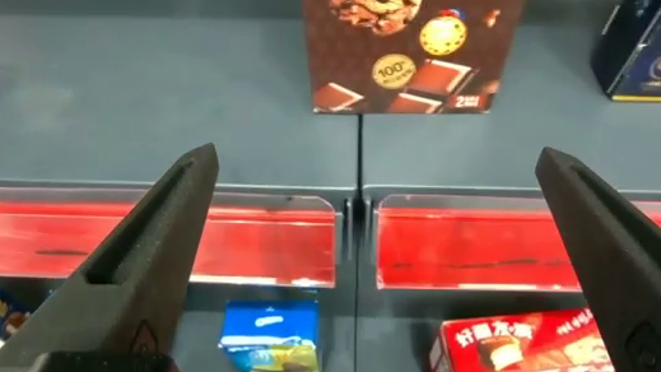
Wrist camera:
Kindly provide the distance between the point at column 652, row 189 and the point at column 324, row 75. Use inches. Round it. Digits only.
6
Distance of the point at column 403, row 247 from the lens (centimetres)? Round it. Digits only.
19
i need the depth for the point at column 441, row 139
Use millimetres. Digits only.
205
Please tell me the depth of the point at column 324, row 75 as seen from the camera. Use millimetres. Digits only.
199
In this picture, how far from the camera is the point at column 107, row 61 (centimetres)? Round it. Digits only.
25
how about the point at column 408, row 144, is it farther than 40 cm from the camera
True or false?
false
